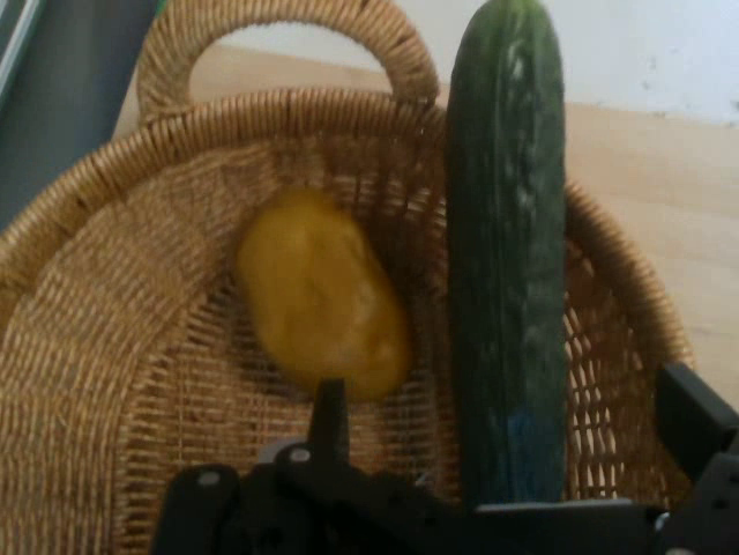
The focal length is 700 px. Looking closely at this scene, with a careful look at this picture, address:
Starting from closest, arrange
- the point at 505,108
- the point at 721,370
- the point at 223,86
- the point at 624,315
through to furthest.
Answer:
the point at 505,108 < the point at 624,315 < the point at 721,370 < the point at 223,86

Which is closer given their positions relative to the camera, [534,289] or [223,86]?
[534,289]

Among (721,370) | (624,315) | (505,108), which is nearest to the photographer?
(505,108)

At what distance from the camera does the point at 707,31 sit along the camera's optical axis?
0.36 meters

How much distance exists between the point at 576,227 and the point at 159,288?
0.564 ft

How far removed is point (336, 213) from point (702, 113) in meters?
0.20

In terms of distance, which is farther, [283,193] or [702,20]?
[702,20]

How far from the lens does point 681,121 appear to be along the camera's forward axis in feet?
1.09

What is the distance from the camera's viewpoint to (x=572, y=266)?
0.848 feet

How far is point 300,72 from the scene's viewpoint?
0.34m

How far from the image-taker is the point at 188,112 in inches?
10.07

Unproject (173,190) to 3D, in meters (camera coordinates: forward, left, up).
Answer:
(0.280, 0.078, 0.035)

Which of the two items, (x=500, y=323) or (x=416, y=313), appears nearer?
(x=500, y=323)

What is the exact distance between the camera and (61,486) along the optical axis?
0.27m

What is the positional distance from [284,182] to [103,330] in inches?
3.81

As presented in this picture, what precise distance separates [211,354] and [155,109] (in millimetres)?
107

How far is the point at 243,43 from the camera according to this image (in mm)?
349

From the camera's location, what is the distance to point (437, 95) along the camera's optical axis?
0.25 m

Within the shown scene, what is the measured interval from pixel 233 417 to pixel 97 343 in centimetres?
6.3

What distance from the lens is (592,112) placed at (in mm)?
336

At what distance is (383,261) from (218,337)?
7.9cm

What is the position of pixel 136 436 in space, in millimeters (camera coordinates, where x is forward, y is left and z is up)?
(292, 97, -66)

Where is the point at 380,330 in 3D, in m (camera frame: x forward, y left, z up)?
(0.255, -0.004, -0.020)
